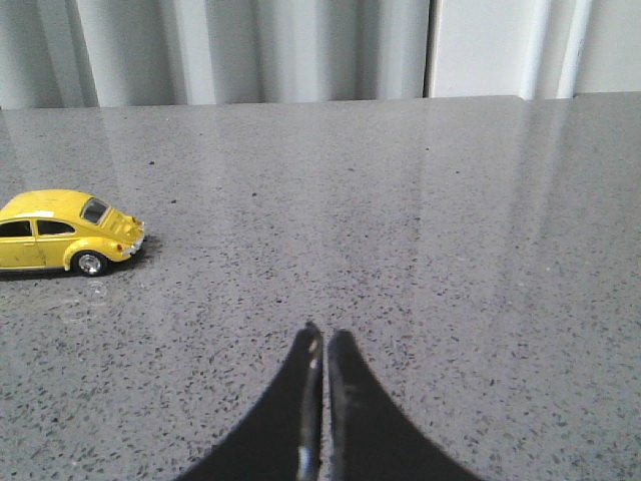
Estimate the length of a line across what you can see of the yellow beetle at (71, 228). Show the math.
True size: about 4.6 cm
Endpoints: (69, 269), (74, 191)
Size in pixels = sqrt((74 - 69)^2 + (269 - 191)^2) = 78 px
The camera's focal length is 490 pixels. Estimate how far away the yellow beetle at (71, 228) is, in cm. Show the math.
Distance = focal length * true size / size in pixels = 490 * 4.6 / 78 = 28.9 cm
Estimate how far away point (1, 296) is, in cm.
26.8
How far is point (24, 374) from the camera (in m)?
0.216
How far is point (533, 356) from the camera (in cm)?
21.9
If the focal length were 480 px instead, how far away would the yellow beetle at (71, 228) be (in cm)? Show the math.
Distance = focal length * true size / size in pixels = 480 * 4.6 / 78 = 28.3 cm
